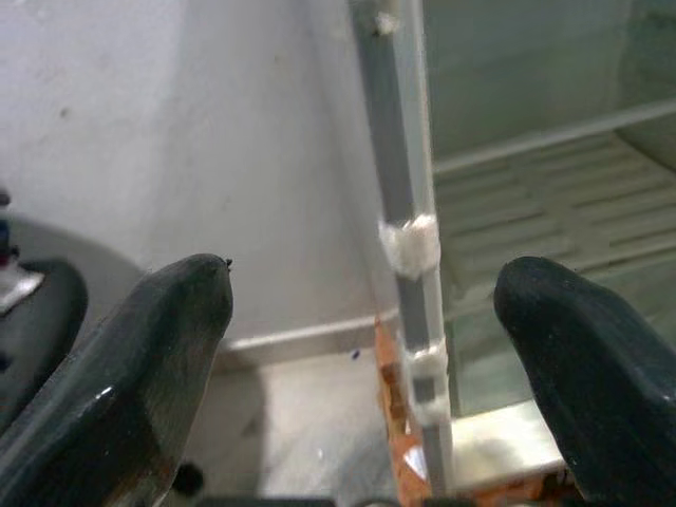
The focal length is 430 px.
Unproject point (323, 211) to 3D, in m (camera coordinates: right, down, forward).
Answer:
(-0.032, -0.077, 0.794)

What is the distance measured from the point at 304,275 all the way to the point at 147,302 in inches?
31.62

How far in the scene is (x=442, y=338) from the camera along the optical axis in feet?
1.121

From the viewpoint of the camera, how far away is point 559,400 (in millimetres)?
76

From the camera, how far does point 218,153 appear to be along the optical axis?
2.323 feet

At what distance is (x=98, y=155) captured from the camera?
2.287 ft

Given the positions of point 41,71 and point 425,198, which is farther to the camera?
point 41,71

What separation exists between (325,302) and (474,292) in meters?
0.506

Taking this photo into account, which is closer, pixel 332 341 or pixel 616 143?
pixel 616 143

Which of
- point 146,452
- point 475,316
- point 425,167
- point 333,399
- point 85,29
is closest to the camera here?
point 146,452

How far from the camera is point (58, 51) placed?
1.969 ft

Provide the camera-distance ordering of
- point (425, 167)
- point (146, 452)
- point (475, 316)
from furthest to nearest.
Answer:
point (475, 316)
point (425, 167)
point (146, 452)

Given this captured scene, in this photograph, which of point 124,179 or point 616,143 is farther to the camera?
point 124,179

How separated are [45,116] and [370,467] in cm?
81.0

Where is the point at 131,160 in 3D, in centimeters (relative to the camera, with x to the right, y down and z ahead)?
(-34.6, -15.5, 70.4)

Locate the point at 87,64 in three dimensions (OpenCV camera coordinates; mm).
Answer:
(-366, -272, 613)

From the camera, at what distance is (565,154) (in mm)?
597

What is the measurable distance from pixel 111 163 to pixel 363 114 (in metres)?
0.631

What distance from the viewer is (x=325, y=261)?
85.5cm

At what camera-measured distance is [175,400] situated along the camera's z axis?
71mm

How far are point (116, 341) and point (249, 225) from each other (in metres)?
0.752

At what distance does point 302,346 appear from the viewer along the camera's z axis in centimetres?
98.2
